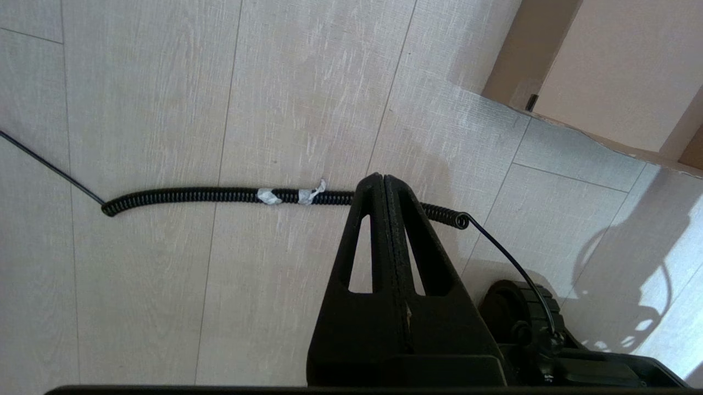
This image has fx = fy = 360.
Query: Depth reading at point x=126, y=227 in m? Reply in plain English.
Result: 0.542m, roughly.
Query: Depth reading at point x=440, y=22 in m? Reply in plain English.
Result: 0.444m, roughly.
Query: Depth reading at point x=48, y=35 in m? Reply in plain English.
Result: 0.439m, roughly.
